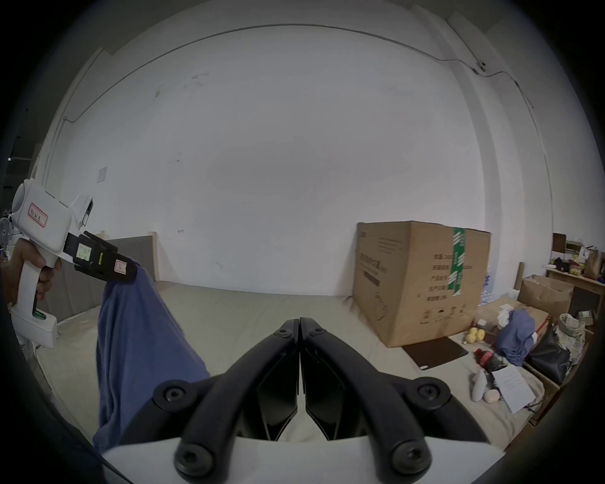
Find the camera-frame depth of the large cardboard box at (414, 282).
0.555 m

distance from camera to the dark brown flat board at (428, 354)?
0.488 m

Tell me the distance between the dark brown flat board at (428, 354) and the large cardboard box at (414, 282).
0.308 m

